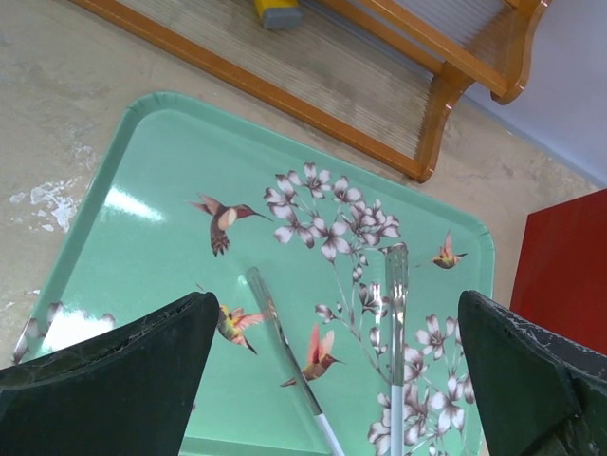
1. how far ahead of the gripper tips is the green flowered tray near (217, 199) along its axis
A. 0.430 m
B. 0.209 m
B.
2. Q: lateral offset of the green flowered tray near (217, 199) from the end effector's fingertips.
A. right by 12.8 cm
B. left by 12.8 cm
B.
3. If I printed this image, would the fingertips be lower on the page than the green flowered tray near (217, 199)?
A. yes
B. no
A.
